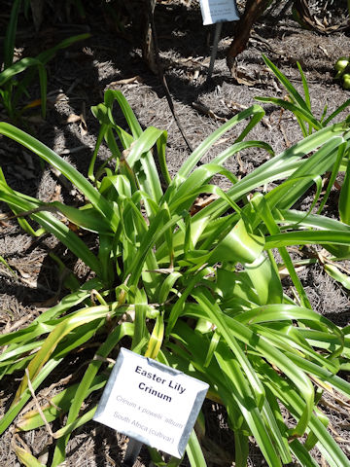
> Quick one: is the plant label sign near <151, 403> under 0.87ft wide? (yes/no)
yes
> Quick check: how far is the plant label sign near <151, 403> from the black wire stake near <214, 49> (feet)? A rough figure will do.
approx. 3ft
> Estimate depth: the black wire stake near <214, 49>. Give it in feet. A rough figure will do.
approx. 6ft
